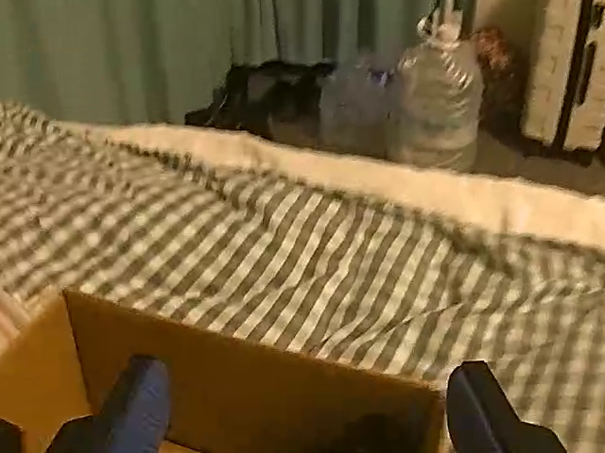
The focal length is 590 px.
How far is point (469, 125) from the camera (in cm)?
167.7
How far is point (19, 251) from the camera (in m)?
0.406
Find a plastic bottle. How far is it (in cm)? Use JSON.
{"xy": [439, 84], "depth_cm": 159.2}
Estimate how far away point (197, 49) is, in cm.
196.7
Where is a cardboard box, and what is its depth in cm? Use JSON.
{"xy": [254, 408], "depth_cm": 30.5}
